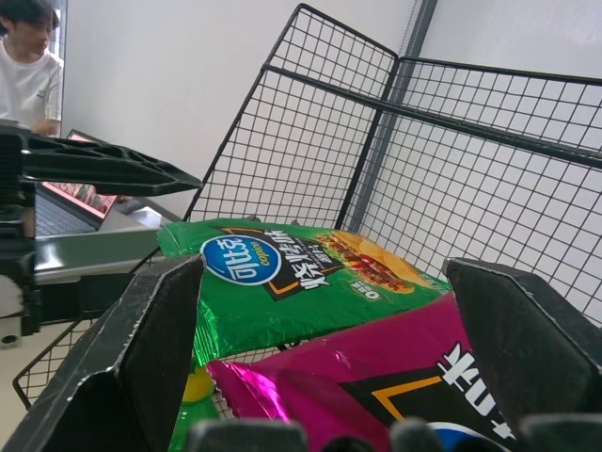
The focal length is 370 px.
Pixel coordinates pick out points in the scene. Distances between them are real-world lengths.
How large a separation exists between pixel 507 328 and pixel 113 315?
0.08m

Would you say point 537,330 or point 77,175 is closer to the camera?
point 537,330

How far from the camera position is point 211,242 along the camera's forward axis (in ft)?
0.63

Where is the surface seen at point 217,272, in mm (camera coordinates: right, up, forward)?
(-36, -22, 174)

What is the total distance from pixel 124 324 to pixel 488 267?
0.08 metres

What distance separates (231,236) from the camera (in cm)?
20.3

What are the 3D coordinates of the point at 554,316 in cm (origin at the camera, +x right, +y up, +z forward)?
(4.6, -1.6, 6.5)

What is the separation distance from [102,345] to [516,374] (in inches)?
3.02

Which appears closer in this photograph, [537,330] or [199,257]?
[537,330]

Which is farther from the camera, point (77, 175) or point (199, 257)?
point (77, 175)

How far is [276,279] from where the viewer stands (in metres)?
0.18

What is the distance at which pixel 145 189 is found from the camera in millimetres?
197

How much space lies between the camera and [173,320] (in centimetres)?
7.6

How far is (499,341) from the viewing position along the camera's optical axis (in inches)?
3.05

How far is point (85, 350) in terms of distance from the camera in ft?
0.20

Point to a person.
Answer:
[28,66]

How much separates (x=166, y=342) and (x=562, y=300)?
0.08m

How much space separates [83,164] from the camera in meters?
0.18
